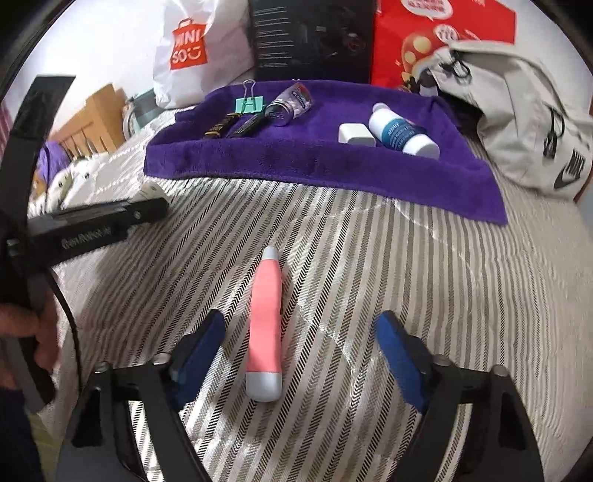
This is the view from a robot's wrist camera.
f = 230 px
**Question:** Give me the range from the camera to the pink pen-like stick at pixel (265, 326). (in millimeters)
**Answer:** 108 millimeters

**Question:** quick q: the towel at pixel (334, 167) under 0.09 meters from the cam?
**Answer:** no

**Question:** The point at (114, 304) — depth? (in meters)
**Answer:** 0.126 meters

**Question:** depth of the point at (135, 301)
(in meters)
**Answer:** 0.128 meters

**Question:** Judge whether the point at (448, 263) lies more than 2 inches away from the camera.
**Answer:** yes

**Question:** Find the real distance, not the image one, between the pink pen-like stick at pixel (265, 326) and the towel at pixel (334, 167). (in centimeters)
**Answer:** 12.3 centimeters

